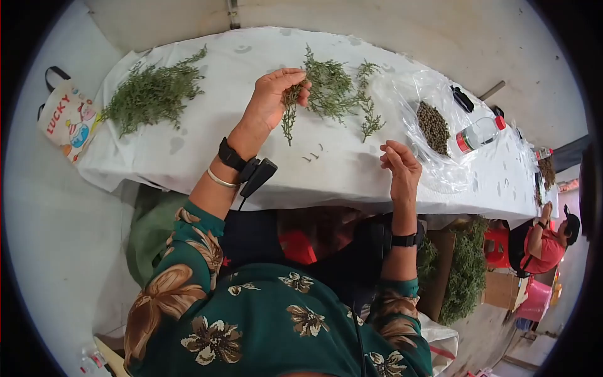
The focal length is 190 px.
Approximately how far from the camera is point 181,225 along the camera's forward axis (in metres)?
0.269

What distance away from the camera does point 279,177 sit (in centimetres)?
39.6

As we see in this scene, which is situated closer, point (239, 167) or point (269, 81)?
point (269, 81)

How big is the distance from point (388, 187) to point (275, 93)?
1.028 feet

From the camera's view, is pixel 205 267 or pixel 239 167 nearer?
pixel 205 267

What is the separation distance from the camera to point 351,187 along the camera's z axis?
1.318ft

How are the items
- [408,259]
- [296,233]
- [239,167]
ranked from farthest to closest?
1. [296,233]
2. [408,259]
3. [239,167]

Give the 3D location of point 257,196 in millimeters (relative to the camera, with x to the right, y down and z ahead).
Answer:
(-114, 11, 507)

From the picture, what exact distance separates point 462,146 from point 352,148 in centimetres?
31.5

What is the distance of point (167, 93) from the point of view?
351 millimetres

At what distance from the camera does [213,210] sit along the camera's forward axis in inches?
11.88

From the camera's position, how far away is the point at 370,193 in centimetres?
40.6

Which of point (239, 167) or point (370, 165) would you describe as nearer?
point (239, 167)

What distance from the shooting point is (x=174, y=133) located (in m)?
0.380

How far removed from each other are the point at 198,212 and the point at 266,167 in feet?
0.464

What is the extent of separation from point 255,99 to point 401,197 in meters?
0.305

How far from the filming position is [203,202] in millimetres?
291

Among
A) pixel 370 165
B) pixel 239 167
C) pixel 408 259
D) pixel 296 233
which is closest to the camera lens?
pixel 239 167

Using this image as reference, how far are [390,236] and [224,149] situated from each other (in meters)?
0.345

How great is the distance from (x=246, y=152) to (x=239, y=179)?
0.047 meters

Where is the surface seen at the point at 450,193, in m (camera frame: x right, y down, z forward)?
(0.417, 0.002, 0.413)

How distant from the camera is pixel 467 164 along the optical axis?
402mm

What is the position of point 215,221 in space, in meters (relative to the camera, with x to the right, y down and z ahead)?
(-0.147, 0.051, 0.312)
